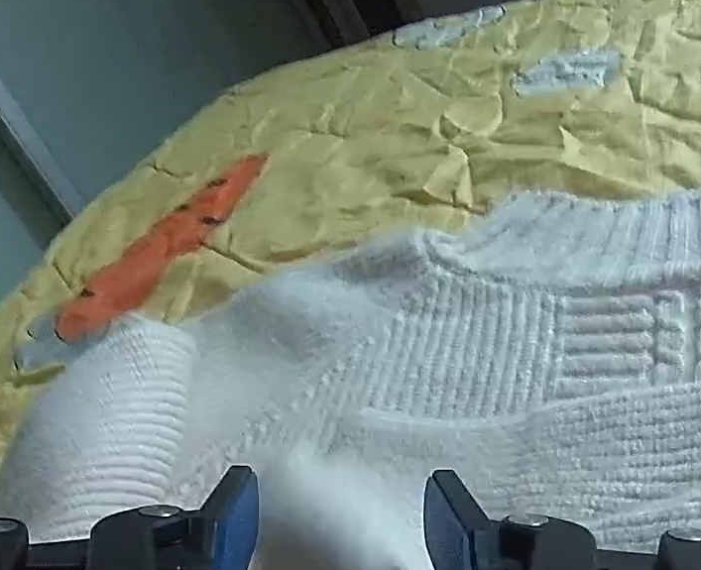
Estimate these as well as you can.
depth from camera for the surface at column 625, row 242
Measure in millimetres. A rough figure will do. 259 mm
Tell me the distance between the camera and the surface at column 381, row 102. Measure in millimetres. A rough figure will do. 518 mm
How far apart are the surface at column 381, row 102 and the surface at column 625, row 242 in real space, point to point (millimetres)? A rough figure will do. 294 mm
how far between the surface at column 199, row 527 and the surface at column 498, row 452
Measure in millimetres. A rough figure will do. 131 mm
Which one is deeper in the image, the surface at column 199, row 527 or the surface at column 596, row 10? The surface at column 596, row 10
